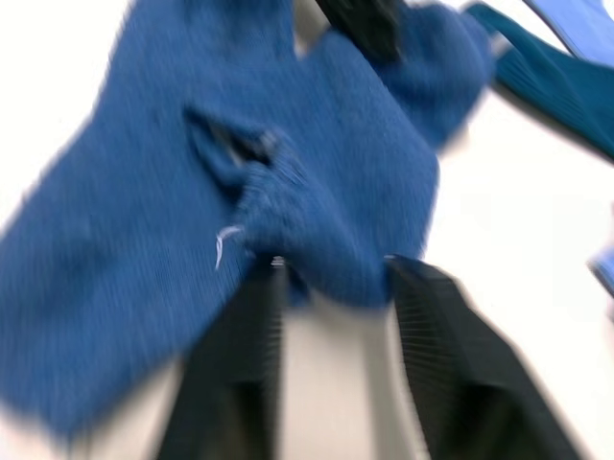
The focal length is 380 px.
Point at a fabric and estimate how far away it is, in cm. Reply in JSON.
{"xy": [141, 230], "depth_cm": 10.4}
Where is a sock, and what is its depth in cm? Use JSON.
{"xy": [582, 24], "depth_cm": 25.8}
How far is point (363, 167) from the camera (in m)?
0.124
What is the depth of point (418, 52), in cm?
15.7
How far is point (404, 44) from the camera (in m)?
0.156
